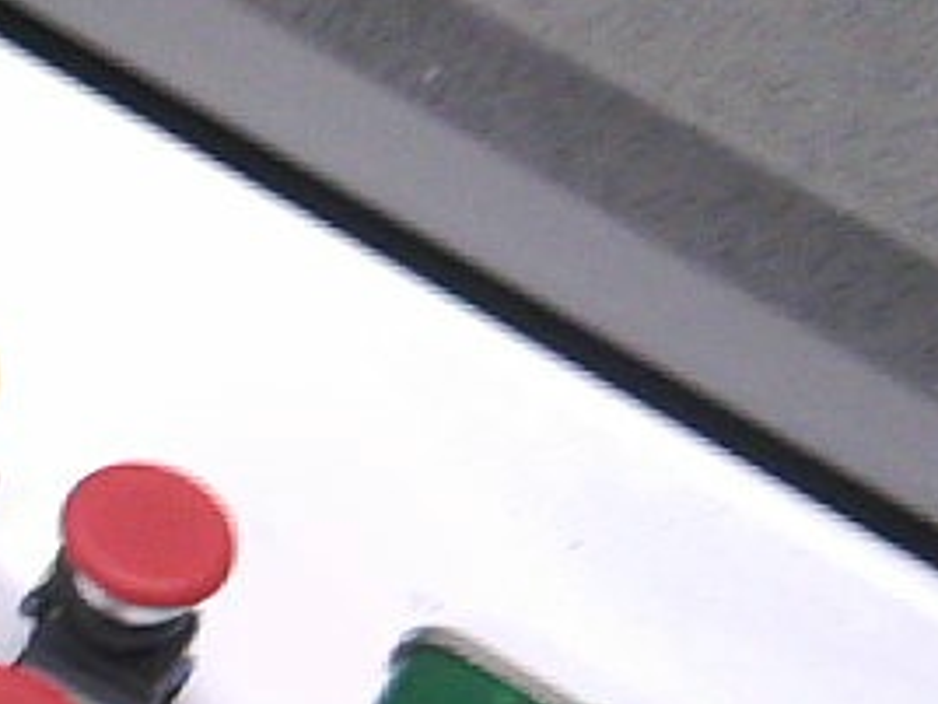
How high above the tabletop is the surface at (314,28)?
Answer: It's 5.7 cm up.
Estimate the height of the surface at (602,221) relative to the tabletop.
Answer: Its height is 4.9 cm.
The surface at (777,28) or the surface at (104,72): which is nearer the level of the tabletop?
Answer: It's the surface at (104,72).
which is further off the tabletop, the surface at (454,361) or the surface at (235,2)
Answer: The surface at (235,2) is higher.
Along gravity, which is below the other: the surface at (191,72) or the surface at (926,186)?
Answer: It's the surface at (191,72).
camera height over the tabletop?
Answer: It's 35.1 cm up.
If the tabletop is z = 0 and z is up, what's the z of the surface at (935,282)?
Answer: It's 8.8 cm up.
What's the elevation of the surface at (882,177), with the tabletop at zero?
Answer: Its height is 9.5 cm.
